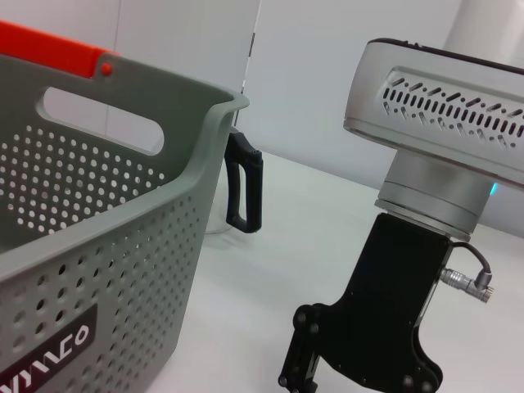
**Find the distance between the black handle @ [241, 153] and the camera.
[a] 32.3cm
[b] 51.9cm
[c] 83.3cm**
[b]

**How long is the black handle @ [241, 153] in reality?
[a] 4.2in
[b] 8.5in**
[a]

